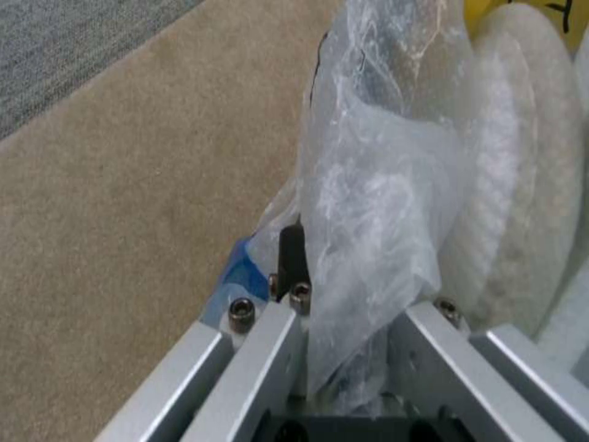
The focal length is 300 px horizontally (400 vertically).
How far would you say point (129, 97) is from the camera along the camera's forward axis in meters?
0.43

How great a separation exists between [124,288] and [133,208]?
79 millimetres

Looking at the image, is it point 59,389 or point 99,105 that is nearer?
point 59,389

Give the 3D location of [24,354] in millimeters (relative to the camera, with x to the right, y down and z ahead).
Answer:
(-264, 97, 293)

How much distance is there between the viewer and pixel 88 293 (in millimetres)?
327

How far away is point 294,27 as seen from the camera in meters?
0.60

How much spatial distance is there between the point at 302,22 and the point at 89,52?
37.9 cm

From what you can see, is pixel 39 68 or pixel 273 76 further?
pixel 273 76

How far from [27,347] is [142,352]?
104 mm

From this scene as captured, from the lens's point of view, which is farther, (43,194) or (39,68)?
(39,68)

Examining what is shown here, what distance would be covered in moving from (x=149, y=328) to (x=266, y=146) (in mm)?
254

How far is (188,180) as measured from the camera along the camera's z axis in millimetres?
411

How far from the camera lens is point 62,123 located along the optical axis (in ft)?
1.26

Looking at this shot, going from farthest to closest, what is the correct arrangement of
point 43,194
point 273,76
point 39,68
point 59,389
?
point 273,76
point 39,68
point 43,194
point 59,389

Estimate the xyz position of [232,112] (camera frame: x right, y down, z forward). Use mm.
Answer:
(-97, -131, 474)

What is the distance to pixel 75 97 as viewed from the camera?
1.321 ft

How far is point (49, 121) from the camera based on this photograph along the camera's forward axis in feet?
1.25

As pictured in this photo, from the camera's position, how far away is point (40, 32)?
426 millimetres

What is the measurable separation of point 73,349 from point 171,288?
10.3 cm

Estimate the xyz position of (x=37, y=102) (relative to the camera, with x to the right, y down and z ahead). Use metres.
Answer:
(-0.334, -0.118, 0.389)

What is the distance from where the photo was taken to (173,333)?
13.35 inches

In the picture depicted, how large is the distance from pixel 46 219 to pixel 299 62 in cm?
42.9

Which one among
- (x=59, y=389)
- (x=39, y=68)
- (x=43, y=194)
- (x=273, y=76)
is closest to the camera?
(x=59, y=389)
